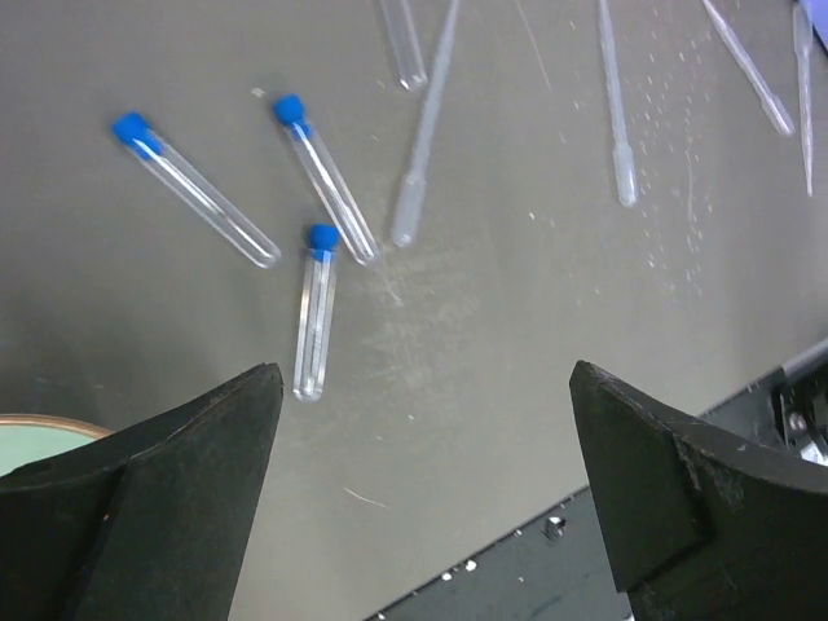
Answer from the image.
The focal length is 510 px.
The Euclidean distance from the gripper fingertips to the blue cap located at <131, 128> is 16.2 cm.
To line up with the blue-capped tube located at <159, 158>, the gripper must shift left.
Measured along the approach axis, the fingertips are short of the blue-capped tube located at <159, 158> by 10.8 cm.
